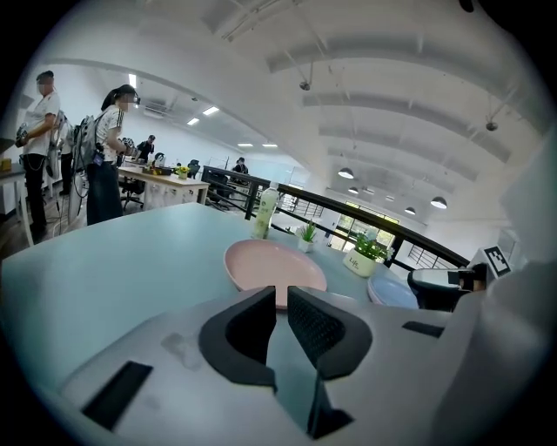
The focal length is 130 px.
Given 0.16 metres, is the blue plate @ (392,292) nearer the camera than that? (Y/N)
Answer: N
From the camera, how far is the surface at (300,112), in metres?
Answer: The surface at (300,112) sits about 3.185 metres away.
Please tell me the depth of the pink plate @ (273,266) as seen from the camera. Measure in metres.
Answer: Roughly 0.337 metres from the viewpoint.
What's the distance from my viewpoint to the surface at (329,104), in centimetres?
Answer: Somewhere near 268.0 centimetres.
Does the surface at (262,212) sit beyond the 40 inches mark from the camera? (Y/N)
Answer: N
